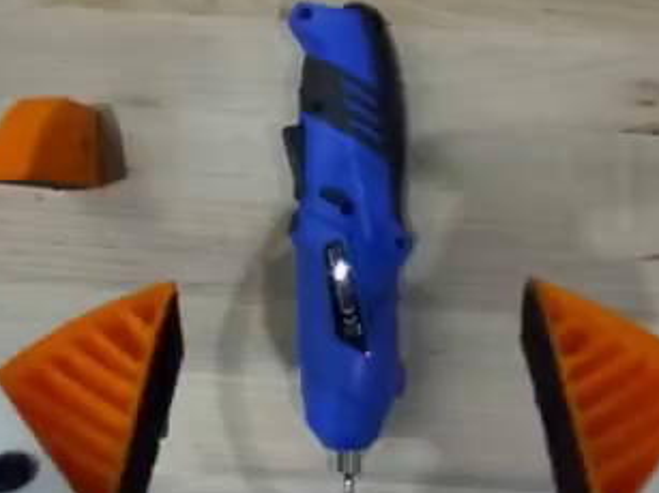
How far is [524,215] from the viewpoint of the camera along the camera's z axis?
38.3 centimetres

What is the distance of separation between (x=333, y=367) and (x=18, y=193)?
0.593 feet

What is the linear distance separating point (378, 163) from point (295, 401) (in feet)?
0.419

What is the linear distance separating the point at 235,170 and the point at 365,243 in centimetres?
8.3

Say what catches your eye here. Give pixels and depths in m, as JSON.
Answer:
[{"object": "screwdriver", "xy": [344, 241], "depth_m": 0.345}]

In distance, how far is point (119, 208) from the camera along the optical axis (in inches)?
15.34

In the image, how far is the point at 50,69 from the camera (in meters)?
0.388

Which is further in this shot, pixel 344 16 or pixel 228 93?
pixel 228 93

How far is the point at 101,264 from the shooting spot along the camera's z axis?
1.283ft

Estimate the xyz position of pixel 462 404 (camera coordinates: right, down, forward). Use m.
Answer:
(0.066, 0.078, 0.388)

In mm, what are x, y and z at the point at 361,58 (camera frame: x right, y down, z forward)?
(14, -83, 348)

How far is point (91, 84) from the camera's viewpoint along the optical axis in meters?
0.388

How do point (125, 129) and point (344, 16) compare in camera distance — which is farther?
point (125, 129)

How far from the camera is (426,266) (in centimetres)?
38.6

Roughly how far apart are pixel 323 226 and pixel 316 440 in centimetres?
11.5

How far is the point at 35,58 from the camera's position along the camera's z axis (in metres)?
0.388

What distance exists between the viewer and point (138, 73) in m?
0.387
